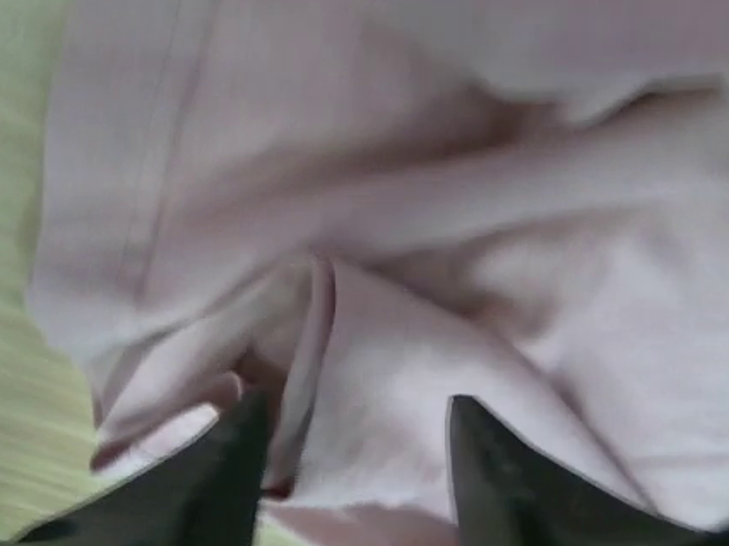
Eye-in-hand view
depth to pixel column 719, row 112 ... 5.8 in
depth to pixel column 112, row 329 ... 7.5 in
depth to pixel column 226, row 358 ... 7.0 in
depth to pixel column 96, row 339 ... 7.6 in
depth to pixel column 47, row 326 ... 7.6 in
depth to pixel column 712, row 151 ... 6.1 in
